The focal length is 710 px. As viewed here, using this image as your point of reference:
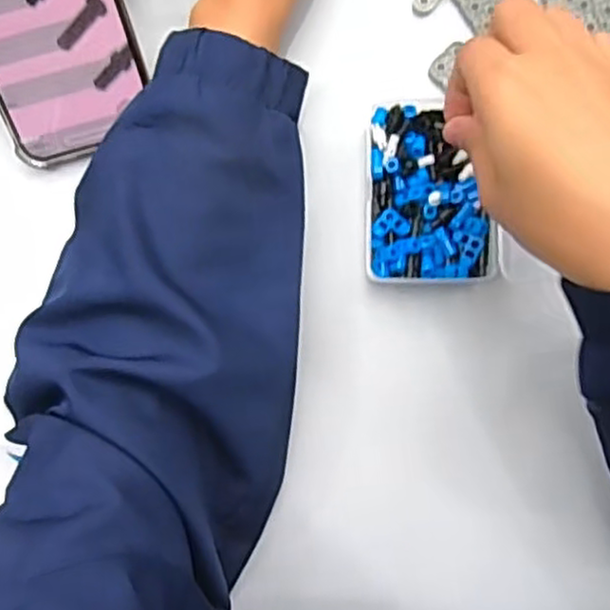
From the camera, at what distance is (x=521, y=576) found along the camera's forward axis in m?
0.372

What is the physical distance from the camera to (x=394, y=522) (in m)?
0.372

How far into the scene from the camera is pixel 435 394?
378 millimetres

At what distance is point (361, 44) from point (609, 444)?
0.801 ft

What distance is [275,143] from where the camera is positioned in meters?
0.336

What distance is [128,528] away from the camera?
0.912ft

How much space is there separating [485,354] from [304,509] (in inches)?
4.95

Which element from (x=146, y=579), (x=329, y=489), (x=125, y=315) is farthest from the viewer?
(x=329, y=489)

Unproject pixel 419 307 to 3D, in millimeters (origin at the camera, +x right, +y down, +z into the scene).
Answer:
(60, 2, 384)

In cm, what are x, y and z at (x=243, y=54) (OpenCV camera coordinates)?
(-3.0, -11.7, 33.1)

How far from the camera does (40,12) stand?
13.25 inches

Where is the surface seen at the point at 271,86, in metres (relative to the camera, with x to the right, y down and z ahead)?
(-0.017, -0.104, 0.337)

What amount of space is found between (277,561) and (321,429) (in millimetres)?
71

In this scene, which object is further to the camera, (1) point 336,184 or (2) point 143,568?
(1) point 336,184

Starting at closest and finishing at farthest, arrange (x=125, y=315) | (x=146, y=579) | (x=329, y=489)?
(x=146, y=579) → (x=125, y=315) → (x=329, y=489)

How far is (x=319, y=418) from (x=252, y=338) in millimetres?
74

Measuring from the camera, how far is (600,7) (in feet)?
1.279

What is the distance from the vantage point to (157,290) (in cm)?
31.0

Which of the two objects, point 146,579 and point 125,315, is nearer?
point 146,579

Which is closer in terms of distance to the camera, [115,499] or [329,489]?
[115,499]

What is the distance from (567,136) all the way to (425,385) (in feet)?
0.534

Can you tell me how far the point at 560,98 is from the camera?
0.262 metres

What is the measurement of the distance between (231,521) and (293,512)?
3.7 cm
